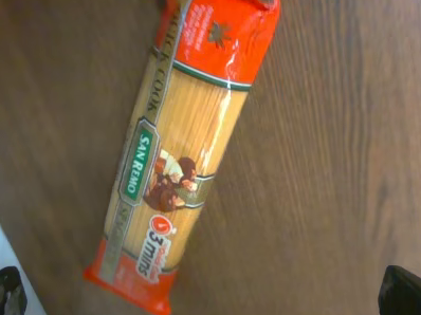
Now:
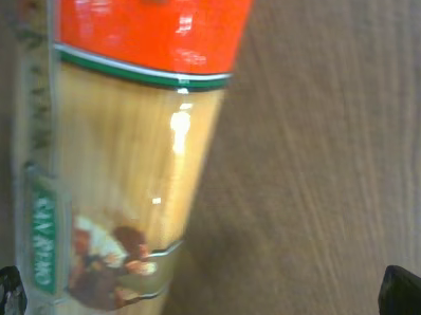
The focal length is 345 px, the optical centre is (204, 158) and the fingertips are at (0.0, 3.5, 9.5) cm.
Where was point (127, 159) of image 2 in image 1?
[193, 121]
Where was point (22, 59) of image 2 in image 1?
[155, 65]
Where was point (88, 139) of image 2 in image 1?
[177, 107]
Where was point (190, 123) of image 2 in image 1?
[230, 105]
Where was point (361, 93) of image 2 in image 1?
[321, 105]
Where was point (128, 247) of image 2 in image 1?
[185, 170]
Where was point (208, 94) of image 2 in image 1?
[241, 92]
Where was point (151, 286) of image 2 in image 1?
[193, 200]
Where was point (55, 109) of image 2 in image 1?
[164, 90]
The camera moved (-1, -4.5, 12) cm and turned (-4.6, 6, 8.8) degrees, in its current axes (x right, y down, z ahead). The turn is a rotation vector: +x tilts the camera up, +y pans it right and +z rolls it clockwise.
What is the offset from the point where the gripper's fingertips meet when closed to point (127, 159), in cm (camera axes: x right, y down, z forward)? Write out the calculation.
Match in image 1: (193, 121)
Lens distortion: small
Corrected for the turn = (193, 121) rotated by (4.6, -6, -8.8) degrees = (149, 97)
Parallax in y = 97 - 159 = -62 px
Pixels from centre = 97 - 158 = -61 px
Depth = (focal length · move down - pixels from centre · move ahead) / parallax = (345 · (-4.5) - (-61) · 12) / (-62) = (-1552.5 - (-732)) / (-62) = -820.5 / (-62) = 13.2 cm
Right of the camera = (x - centre x) · depth / focal length = (127 - 204) · 13.2 / 345 = -2.9 cm
Down from the camera = (y - centre y) · depth / focal length = (159 - 158) · 13.2 / 345 = 0.0 cm
From the fingertips = (right, down, depth) - fingertips = (-2.9, 0.0, 13.2) - (0.0, 3.5, 9.5) = (-2.9, -3.5, 3.7) cm
Between the fingers? no
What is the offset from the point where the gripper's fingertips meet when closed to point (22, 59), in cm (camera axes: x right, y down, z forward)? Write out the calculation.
Match in image 1: (155, 65)
Lens distortion: small
Corrected for the turn = (155, 65) rotated by (4.6, -6, -8.8) degrees = (99, 44)
Parallax in x = 99 - 22 = 77 px
Pixels from centre = 99 - 204 = -105 px
Depth = (focal length · move right - pixels from centre · move ahead) / parallax = (345 · (-1) - (-105) · 12) / 77 = (-345 - (-1260)) / 77 = 915 / 77 = 11.9 cm
Right of the camera = (x - centre x) · depth / focal length = (22 - 204) · 11.9 / 345 = -6.3 cm
Down from the camera = (y - centre y) · depth / focal length = (59 - 158) · 11.9 / 345 = -3.4 cm
From the fingertips = (right, down, depth) - fingertips = (-6.3, -3.4, 11.9) - (0.0, 3.5, 9.5) = (-6.3, -6.9, 2.4) cm
Between the fingers? no
